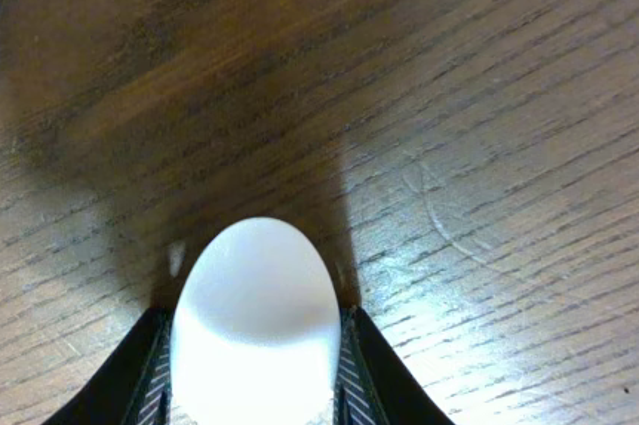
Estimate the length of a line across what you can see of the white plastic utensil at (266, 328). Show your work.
Physical size ≈ 3.1 cm
Edge pixels: (172, 328), (338, 328)
Size in pixels = 338 - 172 = 166 px
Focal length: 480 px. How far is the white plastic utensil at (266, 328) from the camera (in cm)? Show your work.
Distance from the camera = focal length × physical size / size in pixels = 480 × 3.1 / 166 = 9.0 cm
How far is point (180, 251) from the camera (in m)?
0.090
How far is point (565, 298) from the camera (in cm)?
9.2
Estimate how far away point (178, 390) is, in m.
0.096
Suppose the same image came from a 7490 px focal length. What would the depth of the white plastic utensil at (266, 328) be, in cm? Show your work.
Distance from the camera = focal length × physical size / size in pixels = 7490 × 3.1 / 166 = 139.9 cm
